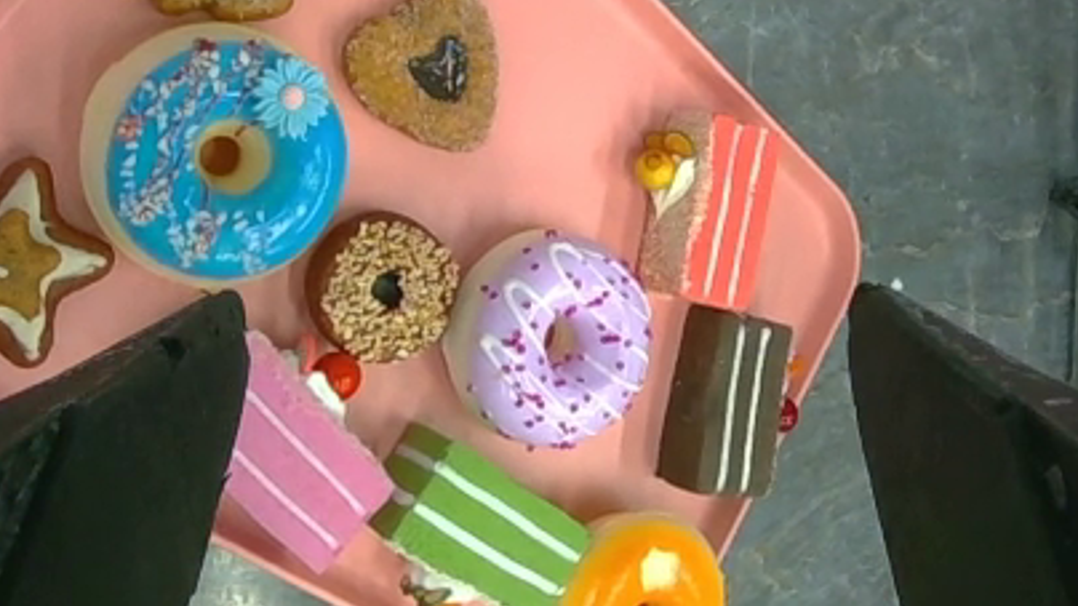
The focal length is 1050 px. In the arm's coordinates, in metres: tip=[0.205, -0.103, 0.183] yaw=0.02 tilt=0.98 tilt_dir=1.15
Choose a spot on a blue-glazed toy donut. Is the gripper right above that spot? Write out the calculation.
Blue-glazed toy donut: pixel (212, 145)
Spot straight below the gripper: (251, 253)
Offset right in the picture ~ -0.005 m
Offset up in the picture ~ 0.028 m
Picture right, in the arm's axes = (cos(yaw), sin(yaw)) = (cos(0.02), sin(0.02)) = (1.000, 0.020)
Picture up, in the arm's axes = (-sin(yaw), cos(yaw)) = (-0.020, 1.000)
Move = offset right * picture right + offset up * picture up = -0.005 * (1.000, 0.020) + 0.028 * (-0.020, 1.000) = (-0.006, 0.028) m
Goal = tip + move = (0.205, -0.103) + (-0.006, 0.028) = (0.199, -0.075) m
Length of the move = sqrt((-0.006)**2 + 0.028**2) = 0.029 m
Lined up (within 0.02 m)? 0.029 >= 0.02, so no
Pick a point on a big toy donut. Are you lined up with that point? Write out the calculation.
Big toy donut: pixel (545, 345)
Spot straight below the gripper: (251, 253)
Offset right in the picture ~ 0.097 m
Offset up in the picture ~ -0.035 m
Picture right, in the arm's axes = (cos(yaw), sin(yaw)) = (cos(0.02), sin(0.02)) = (1.000, 0.020)
Picture up, in the arm's axes = (-sin(yaw), cos(yaw)) = (-0.020, 1.000)
Move = offset right * picture right + offset up * picture up = 0.097 * (1.000, 0.020) + (-0.035) * (-0.020, 1.000) = (0.098, -0.033) m
Goal = tip + move = (0.205, -0.103) + (0.098, -0.033) = (0.303, -0.136) m
Length of the move = sqrt(0.098**2 + (-0.033)**2) = 0.103 m
Lined up (within 0.02 m)? 0.103 >= 0.02, so no
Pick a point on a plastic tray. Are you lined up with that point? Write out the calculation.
Plastic tray: pixel (599, 60)
Spot straight below the gripper: (251, 253)
Offset right in the picture ~ 0.130 m
Offset up in the picture ~ 0.058 m
Picture right, in the arm's axes = (cos(yaw), sin(yaw)) = (cos(0.02), sin(0.02)) = (1.000, 0.020)
Picture up, in the arm's axes = (-sin(yaw), cos(yaw)) = (-0.020, 1.000)
Move = offset right * picture right + offset up * picture up = 0.130 * (1.000, 0.020) + 0.058 * (-0.020, 1.000) = (0.129, 0.061) m
Goal = tip + move = (0.205, -0.103) + (0.129, 0.061) = (0.334, -0.042) m
Length of the move = sqrt(0.129**2 + 0.061**2) = 0.143 m
Lined up (within 0.02 m)? 0.143 >= 0.02, so no
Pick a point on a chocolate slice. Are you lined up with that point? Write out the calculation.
Chocolate slice: pixel (729, 377)
Spot straight below the gripper: (251, 253)
Offset right in the picture ~ 0.171 m
Offset up in the picture ~ -0.053 m
Picture right, in the arm's axes = (cos(yaw), sin(yaw)) = (cos(0.02), sin(0.02)) = (1.000, 0.020)
Picture up, in the arm's axes = (-sin(yaw), cos(yaw)) = (-0.020, 1.000)
Move = offset right * picture right + offset up * picture up = 0.171 * (1.000, 0.020) + (-0.053) * (-0.020, 1.000) = (0.172, -0.050) m
Goal = tip + move = (0.205, -0.103) + (0.172, -0.050) = (0.377, -0.153) m
Length of the move = sqrt(0.172**2 + (-0.050)**2) = 0.179 m
Lined up (within 0.02 m)? 0.179 >= 0.02, so no
